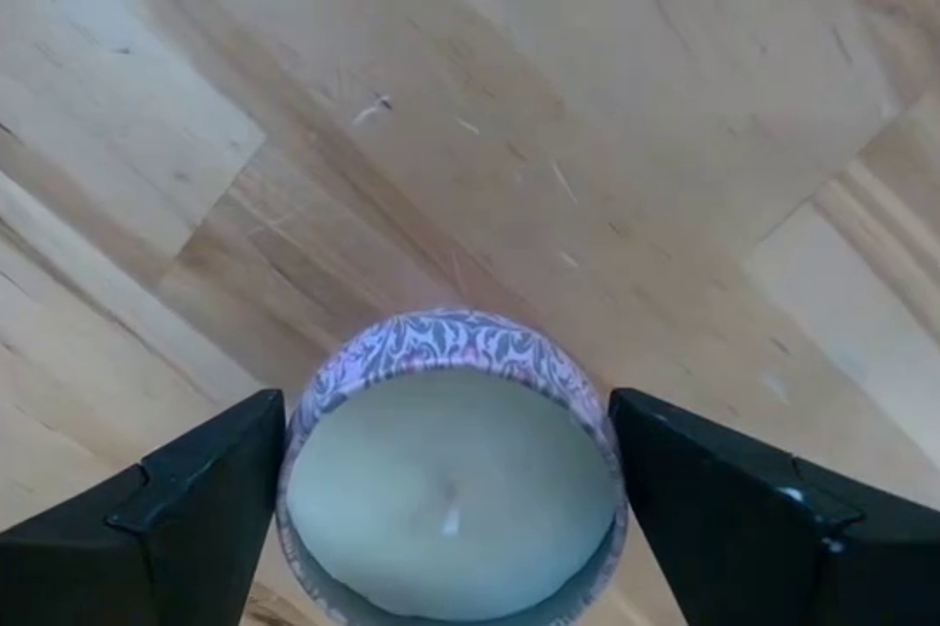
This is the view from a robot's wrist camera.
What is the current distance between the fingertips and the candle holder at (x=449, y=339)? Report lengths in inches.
Around 1.0 inches.

